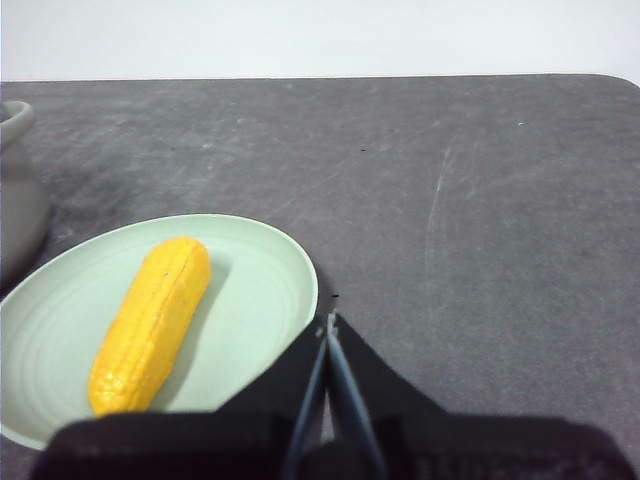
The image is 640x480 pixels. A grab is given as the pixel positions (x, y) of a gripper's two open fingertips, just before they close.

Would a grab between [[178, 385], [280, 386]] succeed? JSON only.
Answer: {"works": false, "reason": "misses"}

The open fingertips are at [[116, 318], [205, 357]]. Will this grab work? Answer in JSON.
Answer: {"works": true}

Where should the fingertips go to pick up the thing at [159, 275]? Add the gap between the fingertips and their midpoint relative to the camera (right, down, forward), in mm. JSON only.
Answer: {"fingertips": [[99, 336], [223, 321]], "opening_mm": 75, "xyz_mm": [-103, 56, 281]}

